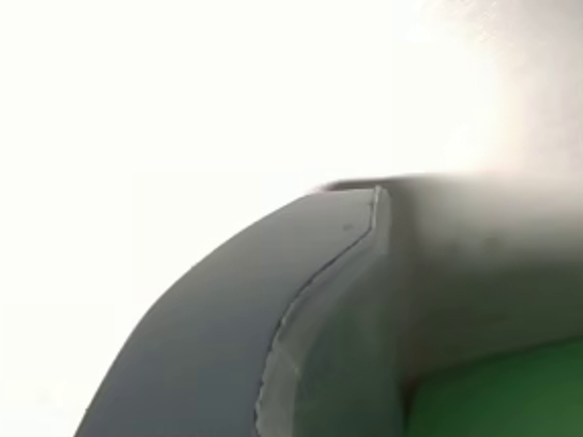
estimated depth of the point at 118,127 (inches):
5.8
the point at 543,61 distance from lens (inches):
4.7
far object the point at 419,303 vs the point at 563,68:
point at 419,303
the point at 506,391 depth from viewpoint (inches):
5.3
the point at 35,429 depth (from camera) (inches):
7.4
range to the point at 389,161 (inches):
5.3
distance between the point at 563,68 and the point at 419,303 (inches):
2.0
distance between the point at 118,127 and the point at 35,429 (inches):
3.2
